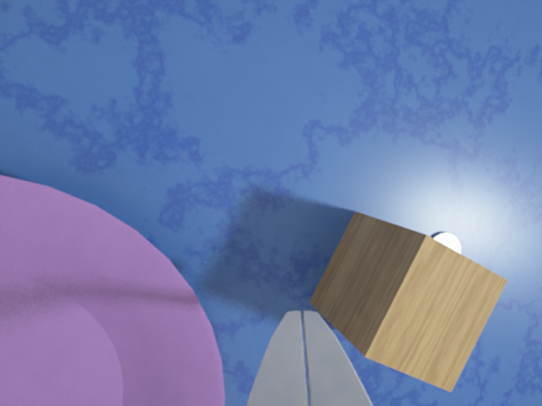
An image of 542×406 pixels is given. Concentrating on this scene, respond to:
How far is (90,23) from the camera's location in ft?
0.546

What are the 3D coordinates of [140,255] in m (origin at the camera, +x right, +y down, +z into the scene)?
(-0.051, 0.020, 0.163)

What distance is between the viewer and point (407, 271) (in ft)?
0.517

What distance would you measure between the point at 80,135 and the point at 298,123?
95 millimetres

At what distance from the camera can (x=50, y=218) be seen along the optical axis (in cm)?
15.5

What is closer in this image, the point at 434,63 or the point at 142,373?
the point at 142,373

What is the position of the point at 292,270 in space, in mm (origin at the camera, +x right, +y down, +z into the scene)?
(11, 33, 206)

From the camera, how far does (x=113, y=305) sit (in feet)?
0.578

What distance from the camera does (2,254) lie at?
162 millimetres

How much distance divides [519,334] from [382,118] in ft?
0.533

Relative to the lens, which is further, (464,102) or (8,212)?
(464,102)

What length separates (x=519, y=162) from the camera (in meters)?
0.237

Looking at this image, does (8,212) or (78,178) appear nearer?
(8,212)

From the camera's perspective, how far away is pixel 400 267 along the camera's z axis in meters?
0.163

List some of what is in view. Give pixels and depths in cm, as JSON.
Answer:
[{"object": "block", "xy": [406, 299], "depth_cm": 15.9}]

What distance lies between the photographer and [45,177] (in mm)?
170

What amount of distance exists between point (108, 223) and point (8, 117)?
59 millimetres

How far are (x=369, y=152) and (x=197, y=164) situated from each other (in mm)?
86
